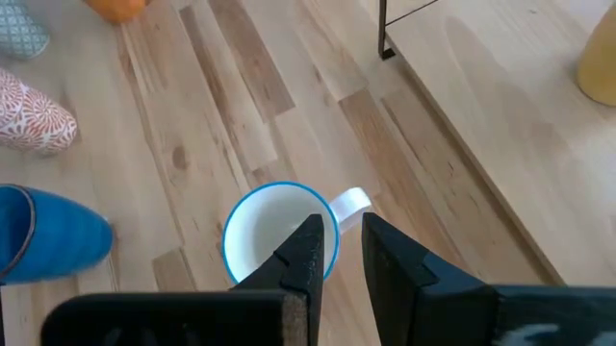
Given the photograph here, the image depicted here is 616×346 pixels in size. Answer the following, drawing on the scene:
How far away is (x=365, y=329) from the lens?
289 mm

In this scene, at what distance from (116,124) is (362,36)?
335 mm

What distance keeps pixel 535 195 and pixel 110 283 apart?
1.415 feet

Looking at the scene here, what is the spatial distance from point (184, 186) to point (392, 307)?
0.334m

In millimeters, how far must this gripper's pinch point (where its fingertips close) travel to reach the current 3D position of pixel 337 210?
123

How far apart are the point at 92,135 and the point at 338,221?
36.4 cm

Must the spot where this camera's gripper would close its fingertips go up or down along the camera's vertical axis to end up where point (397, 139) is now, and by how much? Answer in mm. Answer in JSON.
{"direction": "up", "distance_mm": 55}

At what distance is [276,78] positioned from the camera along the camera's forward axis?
38.5 cm

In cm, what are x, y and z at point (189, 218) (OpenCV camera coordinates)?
(-14.0, 5.1, 35.0)

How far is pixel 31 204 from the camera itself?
0.264 m

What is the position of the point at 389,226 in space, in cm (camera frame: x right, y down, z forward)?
(2.3, 1.6, 9.4)

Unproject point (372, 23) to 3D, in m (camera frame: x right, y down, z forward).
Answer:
(0.073, -0.187, 0.386)

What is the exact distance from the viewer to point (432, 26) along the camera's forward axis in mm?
319

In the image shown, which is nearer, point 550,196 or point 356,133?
point 550,196

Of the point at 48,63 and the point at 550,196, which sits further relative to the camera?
the point at 48,63

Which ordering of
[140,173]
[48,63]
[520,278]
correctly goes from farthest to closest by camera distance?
[48,63]
[140,173]
[520,278]

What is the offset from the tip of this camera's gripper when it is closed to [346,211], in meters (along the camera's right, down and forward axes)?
(0.013, 0.010, 0.121)

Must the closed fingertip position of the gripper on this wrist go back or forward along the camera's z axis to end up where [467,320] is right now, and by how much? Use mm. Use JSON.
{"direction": "back", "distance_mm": 64}

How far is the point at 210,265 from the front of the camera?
13.00 inches

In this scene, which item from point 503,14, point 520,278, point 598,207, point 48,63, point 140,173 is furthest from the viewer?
point 48,63

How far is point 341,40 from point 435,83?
0.467 feet

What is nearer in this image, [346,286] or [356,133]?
[346,286]

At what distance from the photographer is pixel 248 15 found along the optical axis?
42.2 centimetres

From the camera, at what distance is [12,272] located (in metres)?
0.254

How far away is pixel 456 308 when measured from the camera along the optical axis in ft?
0.157

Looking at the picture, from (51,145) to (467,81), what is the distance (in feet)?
1.588

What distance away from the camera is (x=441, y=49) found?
31.0 centimetres
